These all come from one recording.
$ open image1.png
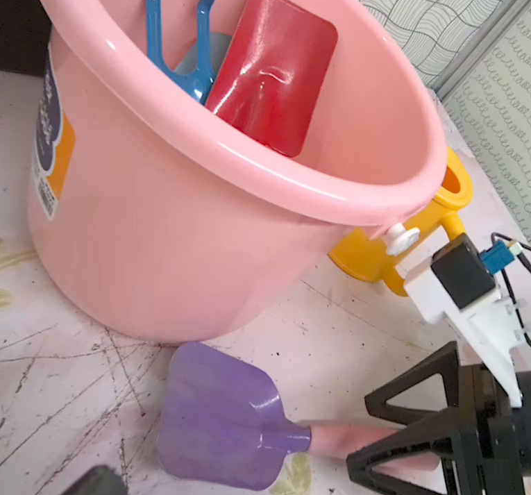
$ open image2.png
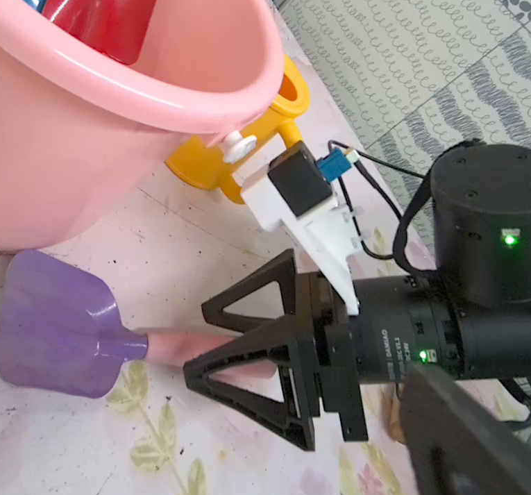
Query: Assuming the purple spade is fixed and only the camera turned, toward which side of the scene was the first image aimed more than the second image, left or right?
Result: left
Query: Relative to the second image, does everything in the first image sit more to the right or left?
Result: right
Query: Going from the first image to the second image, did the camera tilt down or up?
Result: down
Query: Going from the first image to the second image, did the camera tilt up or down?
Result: down
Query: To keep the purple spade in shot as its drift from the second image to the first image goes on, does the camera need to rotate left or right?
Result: right
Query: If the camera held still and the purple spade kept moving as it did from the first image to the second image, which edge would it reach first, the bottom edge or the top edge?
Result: the top edge
